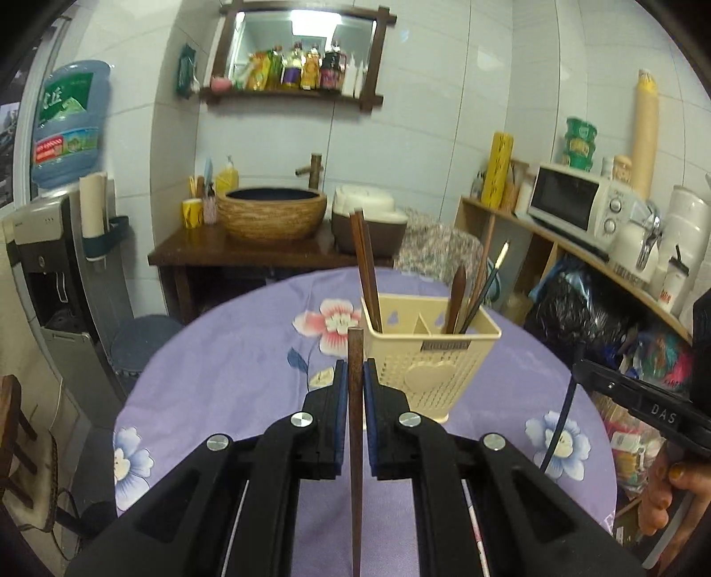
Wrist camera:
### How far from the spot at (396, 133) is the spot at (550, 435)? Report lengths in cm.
around 122.2 centimeters

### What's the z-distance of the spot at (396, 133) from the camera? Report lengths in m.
around 1.055 meters

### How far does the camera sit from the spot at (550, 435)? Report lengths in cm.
around 30.1 centimeters

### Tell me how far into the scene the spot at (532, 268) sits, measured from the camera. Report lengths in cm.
around 104.9 centimeters

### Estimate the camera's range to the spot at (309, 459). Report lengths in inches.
around 2.5 inches

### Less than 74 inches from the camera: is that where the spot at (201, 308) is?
yep

